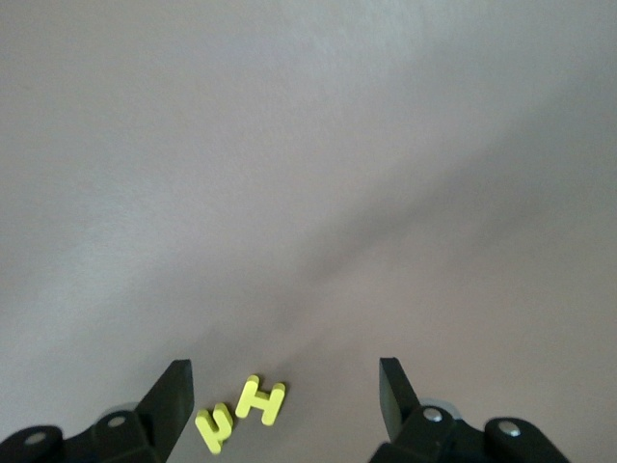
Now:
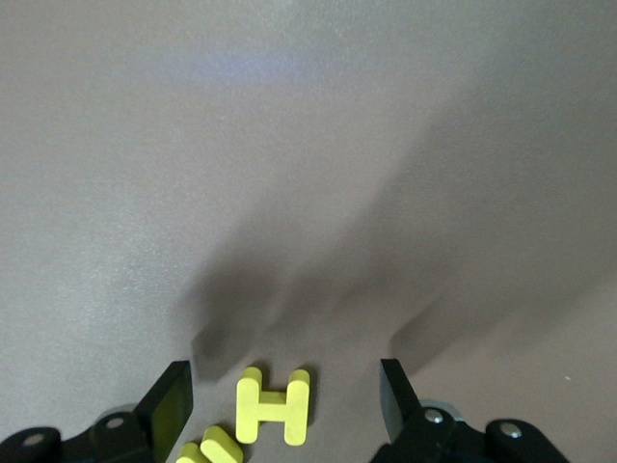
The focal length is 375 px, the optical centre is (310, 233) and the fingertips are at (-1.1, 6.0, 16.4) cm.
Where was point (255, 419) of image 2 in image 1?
[249, 404]
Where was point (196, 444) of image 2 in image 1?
[208, 411]
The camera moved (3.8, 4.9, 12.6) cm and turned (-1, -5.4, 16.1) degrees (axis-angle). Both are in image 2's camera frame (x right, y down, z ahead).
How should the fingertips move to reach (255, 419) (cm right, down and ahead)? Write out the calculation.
Same point in image 1: (249, 404)
Lens distortion: small
Corrected for the turn = (249, 404) rotated by (1, 5.4, -16.1) degrees = (333, 401)
Shift in x = 333 - 255 = 78 px
Pixels from centre = 333 - 310 = 23 px
Depth = (focal length × move right - pixels from centre × move ahead) / shift = (375 × 3.8 - 23 × 12.6) / 78 = (1425 - 289.8) / 78 = 1135.2 / 78 = 14.6 cm
Right of the camera = (x - centre x) × depth / focal length = (255 - 310) × 14.6 / 375 = -2.1 cm
Down from the camera = (y - centre y) × depth / focal length = (419 - 233) × 14.6 / 375 = 7.2 cm
From the fingertips = (right, down, depth) - fingertips = (-2.1, 7.2, 14.6) - (-1.1, 6.0, 16.4) = (-1.0, 1.2, -1.8) cm
Between the fingers? maybe
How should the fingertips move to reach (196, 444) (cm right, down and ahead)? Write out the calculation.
Same point in image 1: (208, 411)
Lens distortion: small
Corrected for the turn = (208, 411) rotated by (1, 5.4, -16.1) degrees = (296, 417)
Shift in x = 296 - 196 = 100 px
Pixels from centre = 296 - 310 = -14 px
Depth = (focal length × move right - pixels from centre × move ahead) / shift = (375 × 3.8 - (-14) × 12.6) / 100 = (1425 - (-176.4)) / 100 = 1601.4 / 100 = 16.0 cm
Right of the camera = (x - centre x) × depth / focal length = (196 - 310) × 16.0 / 375 = -4.9 cm
Down from the camera = (y - centre y) × depth / focal length = (444 - 233) × 16.0 / 375 = 9.0 cm
From the fingertips = (right, down, depth) - fingertips = (-4.9, 9.0, 16.0) - (-1.1, 6.0, 16.4) = (-3.8, 3.0, -0.4) cm
Between the fingers? no
